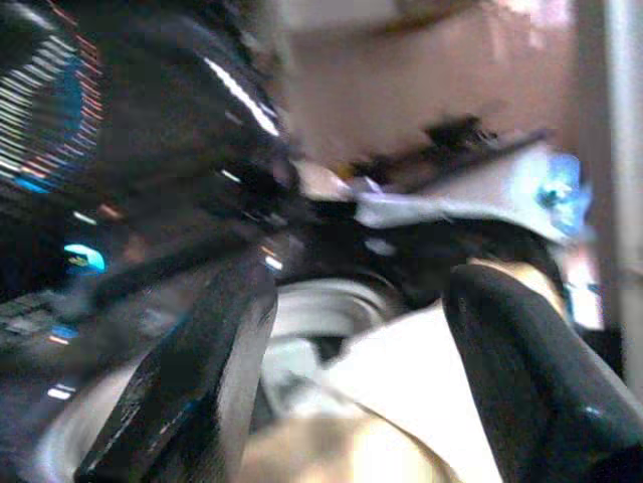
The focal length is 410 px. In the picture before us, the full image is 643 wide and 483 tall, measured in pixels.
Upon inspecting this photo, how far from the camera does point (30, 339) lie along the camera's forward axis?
452 mm

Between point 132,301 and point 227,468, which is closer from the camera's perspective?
point 227,468

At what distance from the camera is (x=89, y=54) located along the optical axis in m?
0.483

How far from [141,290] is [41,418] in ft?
0.556

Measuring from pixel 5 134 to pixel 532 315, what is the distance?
1.848 ft

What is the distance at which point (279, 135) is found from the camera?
0.574 meters

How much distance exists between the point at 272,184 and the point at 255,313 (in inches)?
20.88

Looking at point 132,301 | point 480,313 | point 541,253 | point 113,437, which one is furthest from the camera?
point 132,301

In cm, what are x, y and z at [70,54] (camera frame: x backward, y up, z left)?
(-47.5, 22.2, 30.0)

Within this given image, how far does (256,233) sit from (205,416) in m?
0.552

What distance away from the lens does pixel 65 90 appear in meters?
0.473

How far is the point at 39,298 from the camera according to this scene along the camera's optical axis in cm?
45.7

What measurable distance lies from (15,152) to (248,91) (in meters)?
0.283

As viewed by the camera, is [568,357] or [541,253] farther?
[541,253]

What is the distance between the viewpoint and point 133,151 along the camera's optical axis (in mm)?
501

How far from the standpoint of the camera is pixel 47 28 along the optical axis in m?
0.466

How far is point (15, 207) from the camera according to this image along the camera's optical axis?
450mm

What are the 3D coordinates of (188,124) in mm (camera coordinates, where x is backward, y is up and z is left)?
(-526, 154, 178)

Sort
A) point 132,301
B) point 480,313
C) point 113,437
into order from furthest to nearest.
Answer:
point 132,301
point 480,313
point 113,437

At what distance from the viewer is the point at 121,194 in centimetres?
50.0

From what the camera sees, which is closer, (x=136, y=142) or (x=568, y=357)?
(x=568, y=357)

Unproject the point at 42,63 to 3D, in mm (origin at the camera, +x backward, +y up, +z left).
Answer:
(-464, 207, 326)
